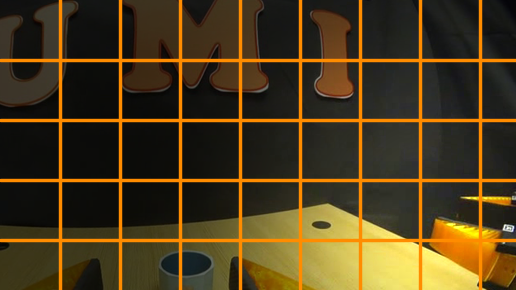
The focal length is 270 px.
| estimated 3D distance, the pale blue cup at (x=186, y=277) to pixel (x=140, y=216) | 38.0cm |
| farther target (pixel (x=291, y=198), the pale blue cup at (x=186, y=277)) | Pixel (x=291, y=198) |
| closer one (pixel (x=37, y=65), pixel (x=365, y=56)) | Pixel (x=37, y=65) |
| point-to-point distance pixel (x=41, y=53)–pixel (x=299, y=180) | 78.9cm |
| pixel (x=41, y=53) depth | 43.8cm |
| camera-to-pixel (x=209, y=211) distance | 65.6cm |
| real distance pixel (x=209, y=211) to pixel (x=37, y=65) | 62.3cm |
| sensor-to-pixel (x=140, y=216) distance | 58.3cm |
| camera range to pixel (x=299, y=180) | 73.6cm |
